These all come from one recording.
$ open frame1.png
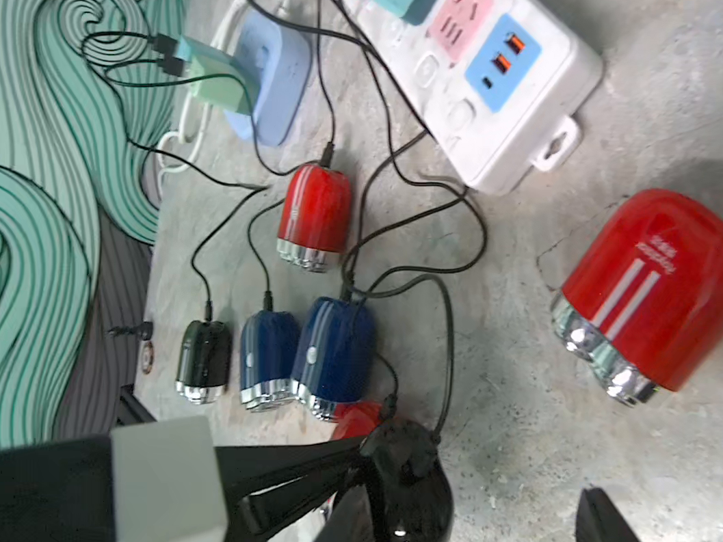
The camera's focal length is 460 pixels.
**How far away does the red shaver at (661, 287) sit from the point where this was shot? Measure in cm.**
13.9 centimeters

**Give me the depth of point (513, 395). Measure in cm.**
21.6 centimeters

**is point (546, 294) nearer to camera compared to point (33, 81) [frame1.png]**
Yep

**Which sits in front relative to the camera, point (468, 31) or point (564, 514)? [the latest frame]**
Point (564, 514)

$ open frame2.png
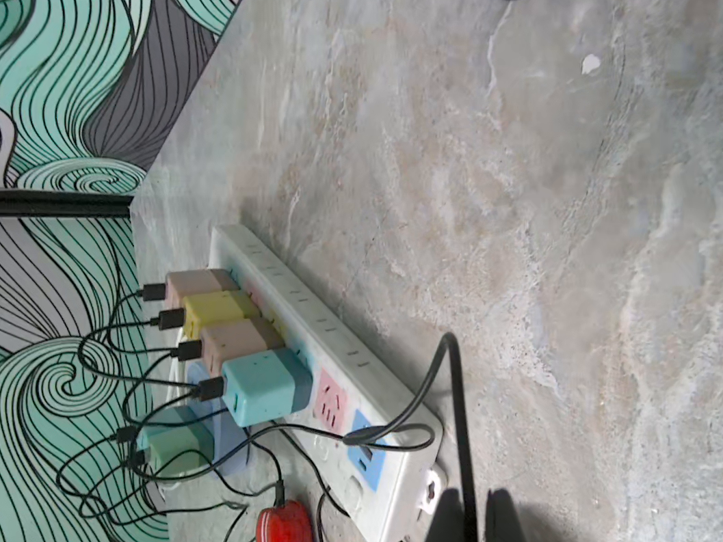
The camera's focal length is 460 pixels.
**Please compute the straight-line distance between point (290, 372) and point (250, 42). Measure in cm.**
30.2 centimeters

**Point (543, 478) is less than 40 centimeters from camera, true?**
Yep

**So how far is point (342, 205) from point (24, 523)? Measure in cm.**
68.5 centimeters

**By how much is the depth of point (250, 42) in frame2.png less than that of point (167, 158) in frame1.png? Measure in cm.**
23.8 centimeters

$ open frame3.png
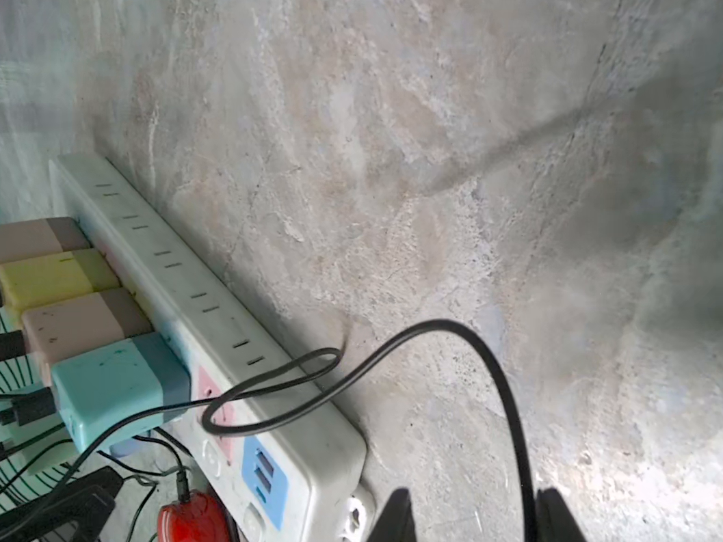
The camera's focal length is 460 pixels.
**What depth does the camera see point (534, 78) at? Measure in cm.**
11.7 centimeters

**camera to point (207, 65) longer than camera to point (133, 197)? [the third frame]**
Nope

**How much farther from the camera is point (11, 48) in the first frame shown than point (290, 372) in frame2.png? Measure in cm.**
33.0 centimeters

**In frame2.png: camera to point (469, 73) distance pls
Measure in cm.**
24.0 centimeters

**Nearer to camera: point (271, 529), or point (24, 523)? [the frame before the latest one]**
Point (271, 529)

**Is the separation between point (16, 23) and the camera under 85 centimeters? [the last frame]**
Yep

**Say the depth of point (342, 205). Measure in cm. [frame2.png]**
34.5 centimeters

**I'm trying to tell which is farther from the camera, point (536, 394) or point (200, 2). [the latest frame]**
Point (200, 2)

